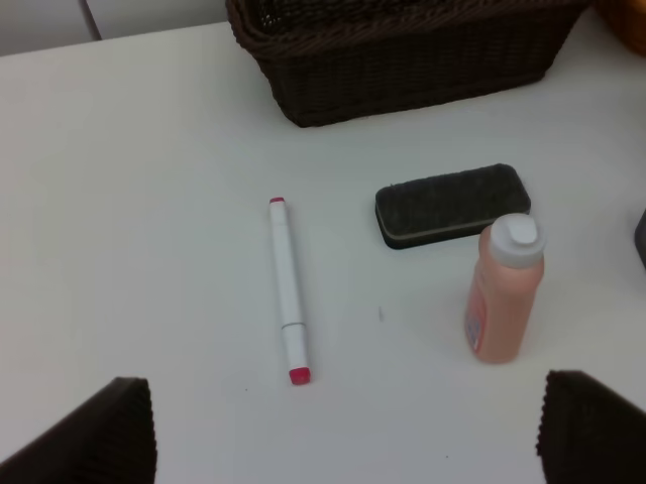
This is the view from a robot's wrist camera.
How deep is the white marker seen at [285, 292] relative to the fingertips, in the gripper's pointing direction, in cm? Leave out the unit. 26.8
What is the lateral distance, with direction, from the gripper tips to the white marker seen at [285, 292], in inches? left by 1.2
